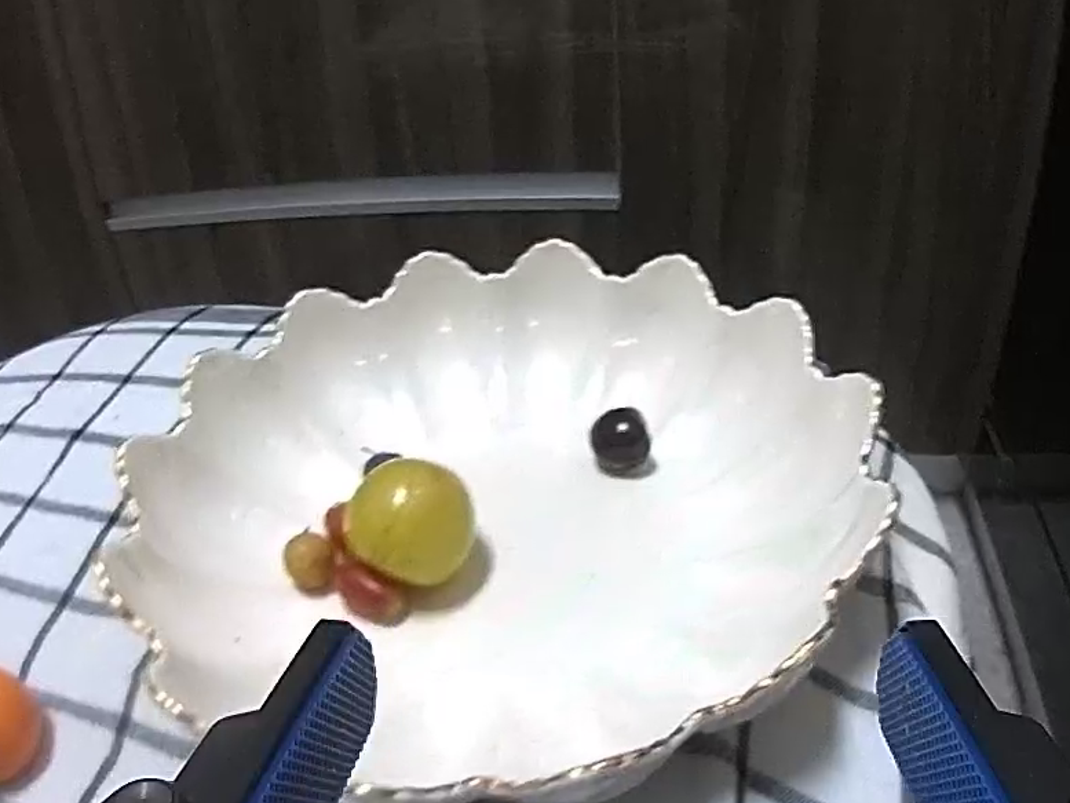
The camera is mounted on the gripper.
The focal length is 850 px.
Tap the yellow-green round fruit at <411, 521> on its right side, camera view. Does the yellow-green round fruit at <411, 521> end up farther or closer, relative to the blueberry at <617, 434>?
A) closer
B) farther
B

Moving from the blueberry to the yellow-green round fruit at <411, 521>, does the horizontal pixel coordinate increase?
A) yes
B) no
B

